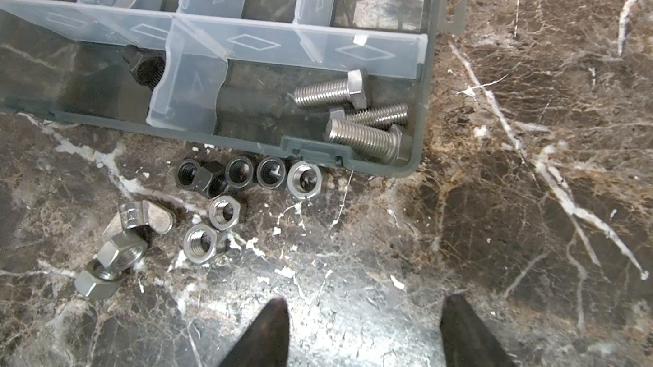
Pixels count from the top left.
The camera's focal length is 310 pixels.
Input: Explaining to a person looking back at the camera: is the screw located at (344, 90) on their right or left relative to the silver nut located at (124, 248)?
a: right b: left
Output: b
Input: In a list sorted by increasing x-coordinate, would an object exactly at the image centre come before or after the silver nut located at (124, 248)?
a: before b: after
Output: b
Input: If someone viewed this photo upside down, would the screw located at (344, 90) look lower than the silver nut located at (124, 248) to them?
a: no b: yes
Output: b
